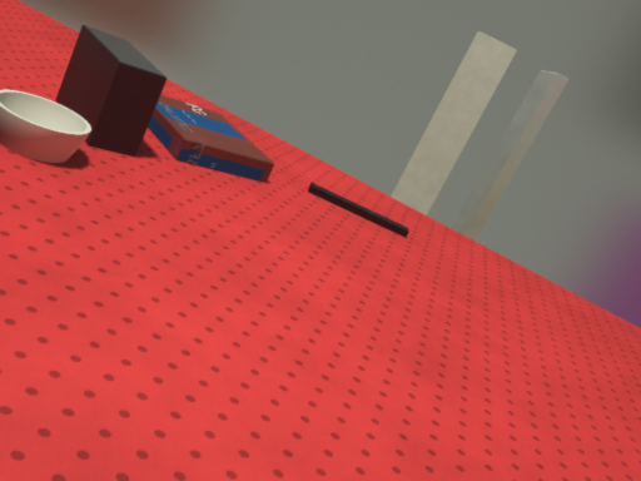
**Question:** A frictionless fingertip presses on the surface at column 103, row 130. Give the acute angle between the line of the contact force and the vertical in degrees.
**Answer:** 90

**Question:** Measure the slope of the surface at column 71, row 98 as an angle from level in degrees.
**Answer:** 90

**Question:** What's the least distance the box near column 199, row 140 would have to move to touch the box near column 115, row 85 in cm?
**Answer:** 3.6

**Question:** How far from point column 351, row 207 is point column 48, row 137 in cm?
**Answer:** 26.3

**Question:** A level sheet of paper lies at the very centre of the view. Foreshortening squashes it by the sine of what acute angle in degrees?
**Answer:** 17

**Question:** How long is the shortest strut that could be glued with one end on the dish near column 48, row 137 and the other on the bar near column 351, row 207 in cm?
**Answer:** 20.5

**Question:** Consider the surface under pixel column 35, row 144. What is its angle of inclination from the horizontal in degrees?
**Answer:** 71

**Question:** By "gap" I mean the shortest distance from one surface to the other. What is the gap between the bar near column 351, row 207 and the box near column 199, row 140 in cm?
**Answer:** 4.4

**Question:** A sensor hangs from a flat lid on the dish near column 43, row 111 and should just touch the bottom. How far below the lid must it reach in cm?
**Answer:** 1.5

